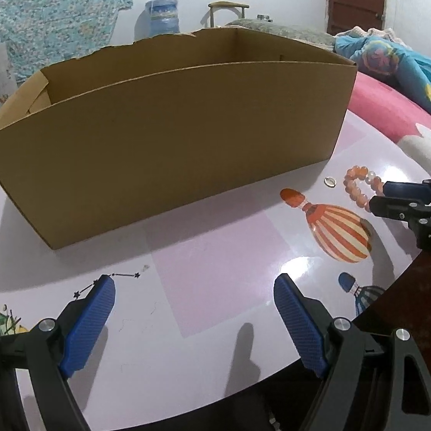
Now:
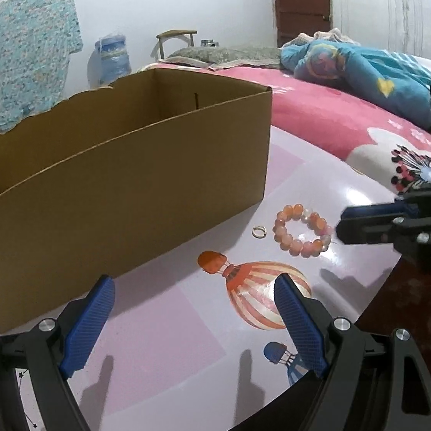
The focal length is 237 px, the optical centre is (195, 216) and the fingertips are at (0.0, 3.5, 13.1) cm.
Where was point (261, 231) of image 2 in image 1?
[331, 182]
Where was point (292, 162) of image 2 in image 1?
[355, 133]
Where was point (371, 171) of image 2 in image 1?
[417, 157]
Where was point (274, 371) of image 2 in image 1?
[345, 299]
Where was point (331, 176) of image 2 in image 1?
[387, 152]
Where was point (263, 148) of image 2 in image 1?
[340, 112]
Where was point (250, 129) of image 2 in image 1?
[332, 93]
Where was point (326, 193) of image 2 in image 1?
[383, 164]
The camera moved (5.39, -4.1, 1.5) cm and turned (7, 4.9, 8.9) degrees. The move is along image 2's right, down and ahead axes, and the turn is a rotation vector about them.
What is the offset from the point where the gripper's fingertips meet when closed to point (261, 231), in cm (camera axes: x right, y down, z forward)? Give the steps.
Match in image 1: (331, 182)
Lens distortion: too large to triangulate
Estimated depth ≈ 20.7 cm
Right of the camera = (x − centre x) × depth ÷ focal length = (261 − 195) × 20.7 ÷ 237 = 5.8 cm
Down from the camera = (y − centre y) × depth ÷ focal length = (231 − 216) × 20.7 ÷ 237 = 1.3 cm
Offset = (right, down, depth) − fingertips = (5.8, 1.3, 20.7) − (0.0, 3.5, 13.1) = (5.8, -2.2, 7.6) cm
Between the fingers? no
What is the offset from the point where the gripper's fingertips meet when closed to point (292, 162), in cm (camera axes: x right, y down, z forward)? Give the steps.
Match in image 1: (355, 133)
Lens distortion: too large to triangulate
Estimated depth ≈ 25.5 cm
Right of the camera ≈ 11.4 cm
Down from the camera ≈ -6.3 cm
Offset = (right, down, depth) − fingertips = (11.4, -6.3, 25.5) − (0.0, 3.5, 13.1) = (11.4, -9.8, 12.4) cm
Between the fingers? no
